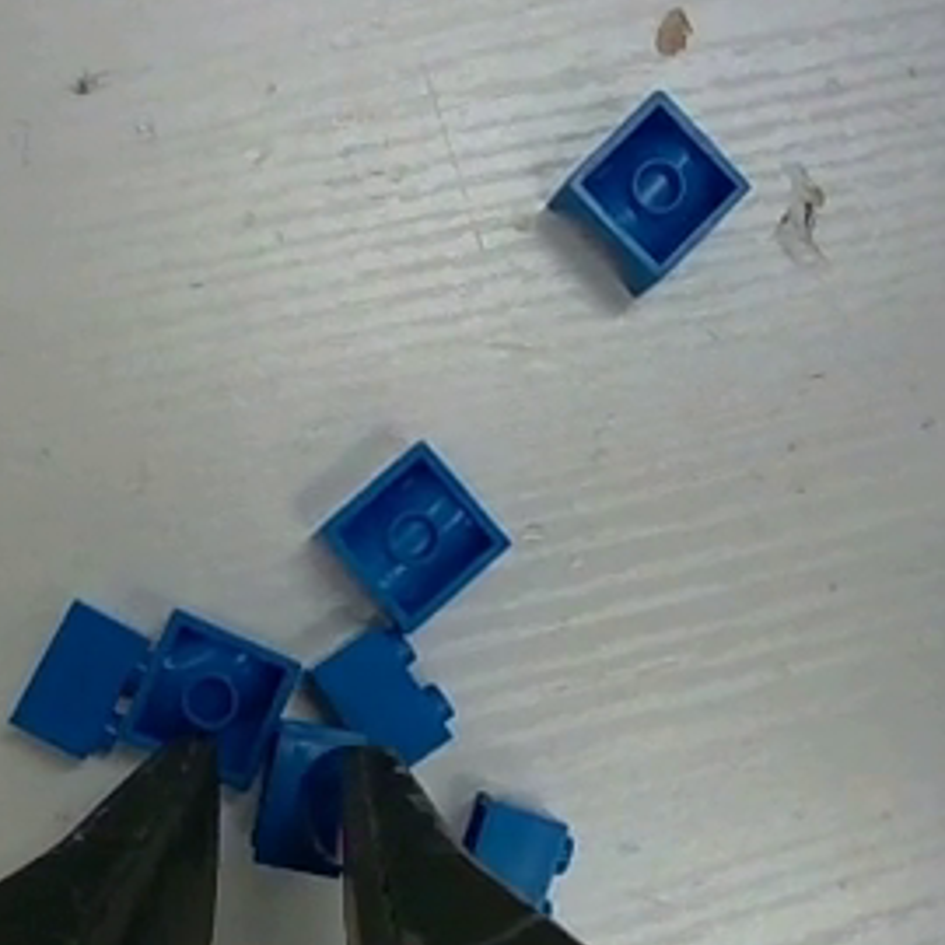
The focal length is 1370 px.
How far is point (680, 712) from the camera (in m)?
0.165
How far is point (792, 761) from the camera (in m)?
0.166
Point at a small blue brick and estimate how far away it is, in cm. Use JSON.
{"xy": [89, 666], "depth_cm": 15.3}
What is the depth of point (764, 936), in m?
0.166
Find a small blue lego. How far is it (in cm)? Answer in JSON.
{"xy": [659, 187], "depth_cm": 15.8}
